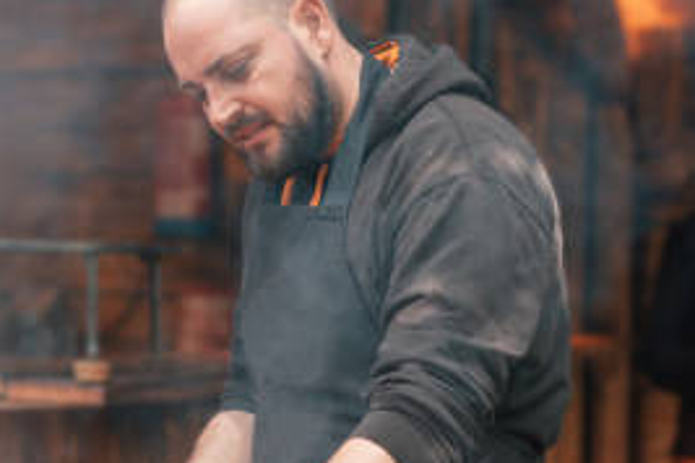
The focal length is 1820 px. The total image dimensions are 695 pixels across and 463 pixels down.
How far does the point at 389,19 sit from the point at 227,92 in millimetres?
2445

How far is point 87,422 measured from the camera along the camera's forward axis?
14.0ft

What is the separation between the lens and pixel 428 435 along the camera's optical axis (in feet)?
7.44

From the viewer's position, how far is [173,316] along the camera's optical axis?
6.36m

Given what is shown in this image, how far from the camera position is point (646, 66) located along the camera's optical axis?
593 centimetres

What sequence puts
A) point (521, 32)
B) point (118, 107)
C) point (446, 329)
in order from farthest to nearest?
point (118, 107) → point (521, 32) → point (446, 329)

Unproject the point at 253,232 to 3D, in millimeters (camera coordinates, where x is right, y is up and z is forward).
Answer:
(-148, -2, 2868)

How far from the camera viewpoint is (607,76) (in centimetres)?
568

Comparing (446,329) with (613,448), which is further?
(613,448)

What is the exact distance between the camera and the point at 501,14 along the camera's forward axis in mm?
5305

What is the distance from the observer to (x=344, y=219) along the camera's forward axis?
8.68 feet

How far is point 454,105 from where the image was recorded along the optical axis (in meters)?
2.62

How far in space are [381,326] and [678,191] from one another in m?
3.48

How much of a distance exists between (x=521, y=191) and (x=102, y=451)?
2072 millimetres

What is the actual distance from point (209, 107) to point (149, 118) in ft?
13.0

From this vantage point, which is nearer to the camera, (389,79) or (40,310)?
(389,79)

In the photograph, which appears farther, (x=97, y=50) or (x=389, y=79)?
(x=97, y=50)

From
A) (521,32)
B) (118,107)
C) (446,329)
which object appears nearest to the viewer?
(446,329)

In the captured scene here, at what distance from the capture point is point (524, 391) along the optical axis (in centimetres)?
260

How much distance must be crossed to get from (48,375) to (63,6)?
2.89 metres

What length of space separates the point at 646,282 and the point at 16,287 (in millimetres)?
2184

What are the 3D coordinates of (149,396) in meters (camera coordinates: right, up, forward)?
(-0.46, -0.38, 4.20)

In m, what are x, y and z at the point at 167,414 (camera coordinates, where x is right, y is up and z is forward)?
(-0.45, -0.46, 4.56)
